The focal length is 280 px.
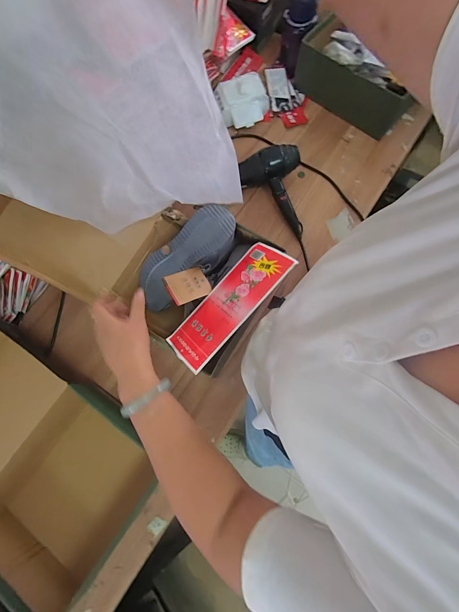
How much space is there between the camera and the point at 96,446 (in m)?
0.700

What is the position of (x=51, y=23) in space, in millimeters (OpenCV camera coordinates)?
(-136, -217, 218)

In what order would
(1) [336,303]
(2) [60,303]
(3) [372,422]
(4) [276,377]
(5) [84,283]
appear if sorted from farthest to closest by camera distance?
1. (2) [60,303]
2. (5) [84,283]
3. (4) [276,377]
4. (1) [336,303]
5. (3) [372,422]

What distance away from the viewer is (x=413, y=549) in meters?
0.159

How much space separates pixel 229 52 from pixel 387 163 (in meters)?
0.542

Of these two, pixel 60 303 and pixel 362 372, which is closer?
pixel 362 372

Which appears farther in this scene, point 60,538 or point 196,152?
point 60,538

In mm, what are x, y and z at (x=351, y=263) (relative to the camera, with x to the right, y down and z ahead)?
(106, -37, 248)

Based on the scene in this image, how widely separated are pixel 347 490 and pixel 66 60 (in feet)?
1.359

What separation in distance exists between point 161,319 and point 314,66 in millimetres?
833

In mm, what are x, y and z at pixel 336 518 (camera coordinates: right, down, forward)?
(77, 153, 205)

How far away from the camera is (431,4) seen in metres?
0.179

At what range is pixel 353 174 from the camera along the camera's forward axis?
810 mm

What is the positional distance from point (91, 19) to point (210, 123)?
15.5cm

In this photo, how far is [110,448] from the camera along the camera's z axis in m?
0.712

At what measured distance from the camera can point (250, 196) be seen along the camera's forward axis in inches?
31.38

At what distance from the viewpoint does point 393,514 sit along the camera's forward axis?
0.171 meters

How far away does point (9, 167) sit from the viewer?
0.916 feet

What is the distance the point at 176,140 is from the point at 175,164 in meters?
0.062

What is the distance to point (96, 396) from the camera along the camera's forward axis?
600mm

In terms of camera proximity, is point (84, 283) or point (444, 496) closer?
point (444, 496)

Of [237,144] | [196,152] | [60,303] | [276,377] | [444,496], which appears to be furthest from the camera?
[237,144]
